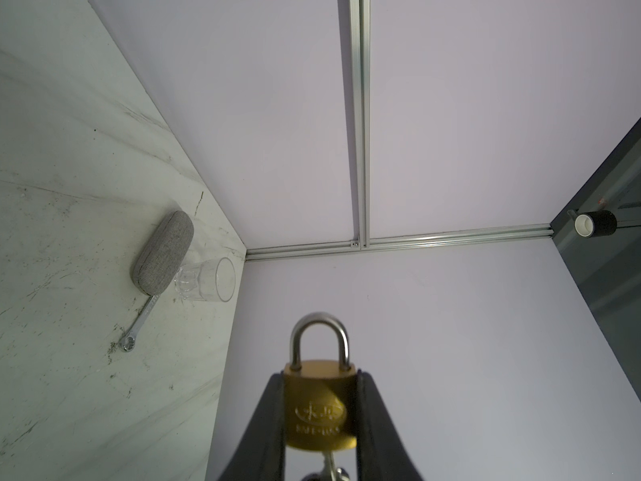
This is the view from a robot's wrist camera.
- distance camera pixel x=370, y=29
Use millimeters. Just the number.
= 418
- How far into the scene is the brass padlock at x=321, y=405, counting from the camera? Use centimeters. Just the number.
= 7.6
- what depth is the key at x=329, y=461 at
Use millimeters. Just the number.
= 64
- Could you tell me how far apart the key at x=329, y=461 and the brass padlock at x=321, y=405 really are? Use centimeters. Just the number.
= 1.4
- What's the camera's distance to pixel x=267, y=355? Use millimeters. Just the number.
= 767
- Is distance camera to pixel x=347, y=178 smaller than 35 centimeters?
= Nope.
